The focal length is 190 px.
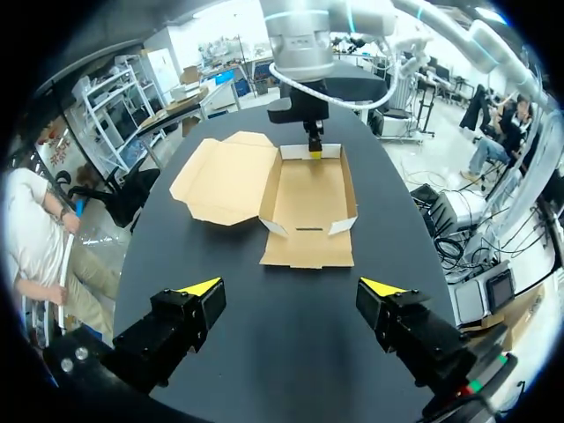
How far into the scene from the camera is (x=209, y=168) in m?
0.338

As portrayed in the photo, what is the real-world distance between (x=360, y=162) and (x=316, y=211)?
18.0 cm

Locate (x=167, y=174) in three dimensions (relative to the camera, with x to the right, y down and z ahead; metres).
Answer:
(-0.412, -0.148, 0.514)

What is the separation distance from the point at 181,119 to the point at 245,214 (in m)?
1.377

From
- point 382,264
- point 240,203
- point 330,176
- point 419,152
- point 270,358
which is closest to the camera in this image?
point 270,358

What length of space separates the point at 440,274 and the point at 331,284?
0.643 ft

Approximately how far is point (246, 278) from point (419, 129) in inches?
90.87

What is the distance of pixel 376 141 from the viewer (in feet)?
1.470

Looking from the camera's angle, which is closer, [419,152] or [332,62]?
[332,62]

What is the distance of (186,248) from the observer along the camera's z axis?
0.334 m

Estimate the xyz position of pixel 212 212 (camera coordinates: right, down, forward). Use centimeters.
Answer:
(-12.7, -0.9, 28.7)

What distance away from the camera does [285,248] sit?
303 millimetres

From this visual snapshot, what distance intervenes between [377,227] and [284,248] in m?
0.167

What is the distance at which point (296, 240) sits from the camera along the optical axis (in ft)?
1.012

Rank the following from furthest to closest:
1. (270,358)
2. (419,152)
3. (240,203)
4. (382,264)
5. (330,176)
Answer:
1. (419,152)
2. (330,176)
3. (240,203)
4. (382,264)
5. (270,358)

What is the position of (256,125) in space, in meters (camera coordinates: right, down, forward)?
(-0.117, -0.324, 0.586)

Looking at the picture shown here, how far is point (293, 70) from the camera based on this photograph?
0.215 meters

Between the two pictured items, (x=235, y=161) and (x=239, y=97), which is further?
(x=239, y=97)

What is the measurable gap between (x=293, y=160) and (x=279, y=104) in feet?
0.489

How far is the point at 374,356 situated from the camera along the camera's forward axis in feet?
0.608

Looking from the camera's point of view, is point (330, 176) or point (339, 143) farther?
point (339, 143)

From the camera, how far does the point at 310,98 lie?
268mm

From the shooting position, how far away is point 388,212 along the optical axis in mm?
315
